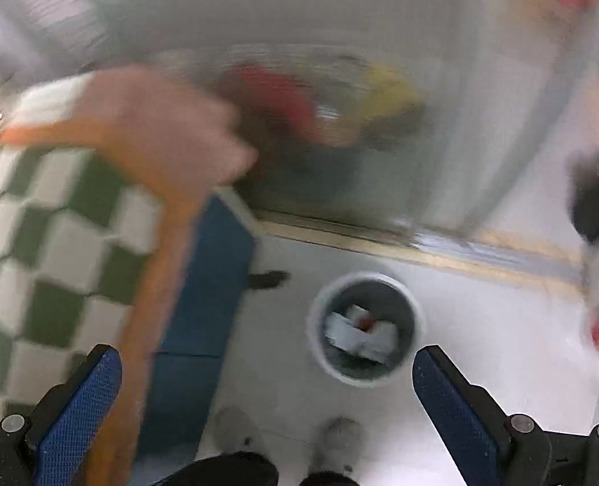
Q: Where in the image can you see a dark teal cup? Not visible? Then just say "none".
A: none
Q: Estimate the distance from the camera to the blue panel near (207, 294). I need it in cm. Just the number. Not visible? Then just say "none".
A: 71.9
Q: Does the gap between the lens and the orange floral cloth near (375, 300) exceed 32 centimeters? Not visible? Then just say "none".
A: none
Q: Between the spot at (102, 128) and the spot at (182, 254), how much farther out is the latter (cm)? Just the number.
A: 16.8
